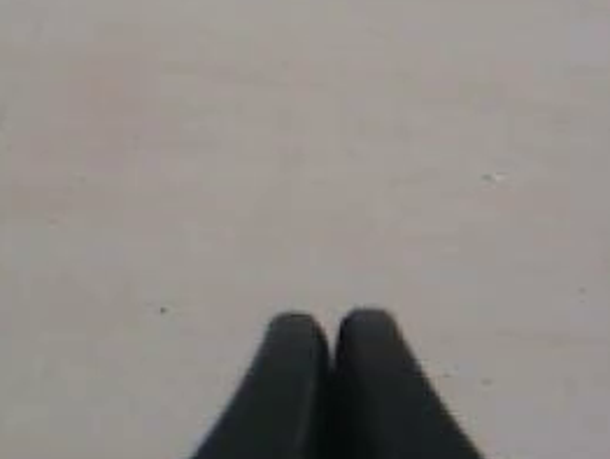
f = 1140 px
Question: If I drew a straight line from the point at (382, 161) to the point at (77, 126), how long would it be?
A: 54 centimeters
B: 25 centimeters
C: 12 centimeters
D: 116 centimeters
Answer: C

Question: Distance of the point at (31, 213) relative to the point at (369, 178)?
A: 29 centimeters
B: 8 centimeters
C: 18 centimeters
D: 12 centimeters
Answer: D

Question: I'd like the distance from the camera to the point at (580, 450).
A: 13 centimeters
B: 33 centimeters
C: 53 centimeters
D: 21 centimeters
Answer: B

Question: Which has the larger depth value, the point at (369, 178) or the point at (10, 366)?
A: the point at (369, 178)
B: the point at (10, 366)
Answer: A

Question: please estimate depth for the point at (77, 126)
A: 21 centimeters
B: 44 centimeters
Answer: B

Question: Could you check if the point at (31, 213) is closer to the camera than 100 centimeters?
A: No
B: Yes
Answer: B

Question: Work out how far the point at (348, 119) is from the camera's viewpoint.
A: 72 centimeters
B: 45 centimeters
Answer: B

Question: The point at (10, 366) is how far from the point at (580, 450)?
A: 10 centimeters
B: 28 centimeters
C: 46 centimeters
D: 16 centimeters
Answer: D

